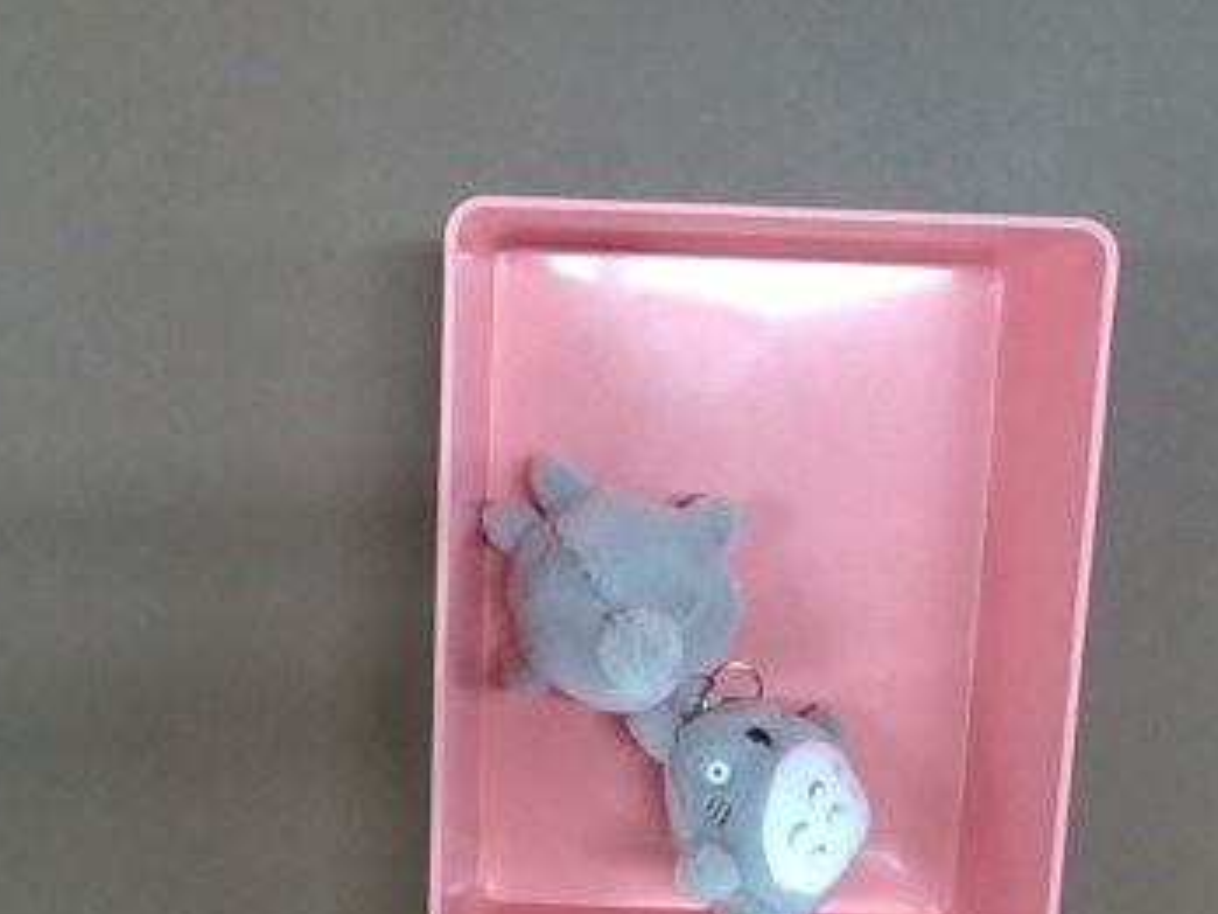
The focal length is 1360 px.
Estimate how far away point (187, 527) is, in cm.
60.2
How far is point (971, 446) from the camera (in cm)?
58.8
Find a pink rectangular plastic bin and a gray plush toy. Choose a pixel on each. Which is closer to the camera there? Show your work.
Pink rectangular plastic bin: at (866, 376), depth ≈ 58.5 cm
Gray plush toy: at (624, 597), depth ≈ 52.6 cm
Depths: 52.6 < 58.5
Answer: gray plush toy
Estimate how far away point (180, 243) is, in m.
0.584
